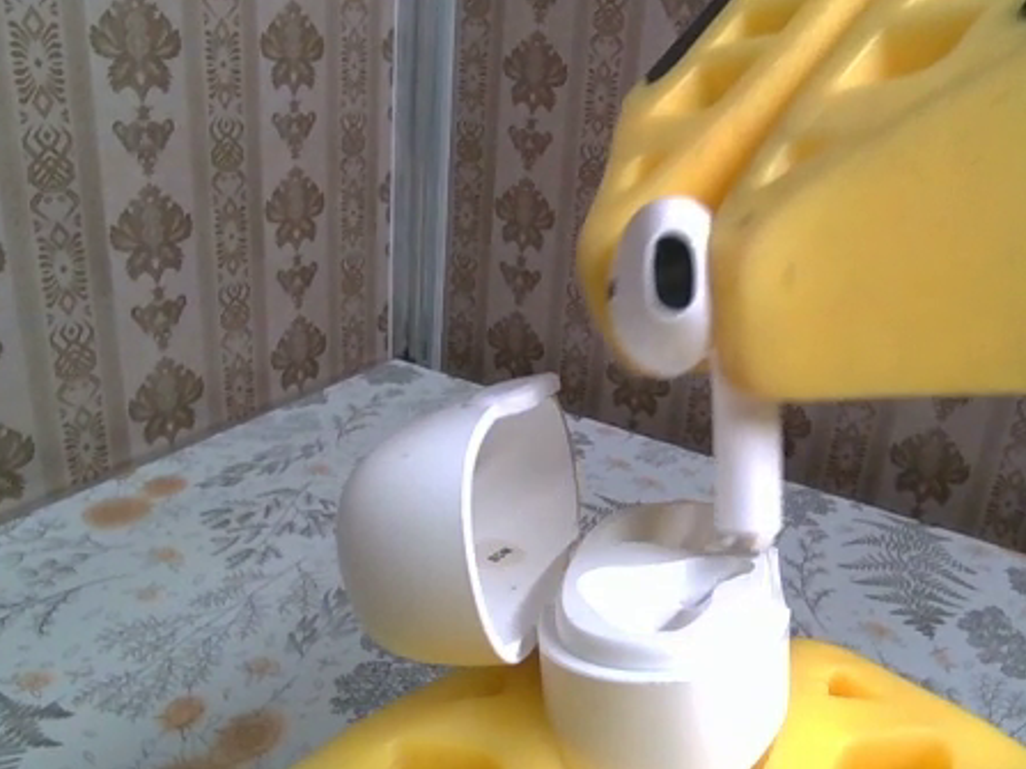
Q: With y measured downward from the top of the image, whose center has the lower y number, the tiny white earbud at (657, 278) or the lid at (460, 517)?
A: The tiny white earbud.
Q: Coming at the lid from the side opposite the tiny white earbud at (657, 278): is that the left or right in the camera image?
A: Left.
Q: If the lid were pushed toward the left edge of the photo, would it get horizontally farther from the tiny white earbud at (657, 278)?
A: Yes.
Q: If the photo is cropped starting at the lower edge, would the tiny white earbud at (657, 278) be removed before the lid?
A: No.
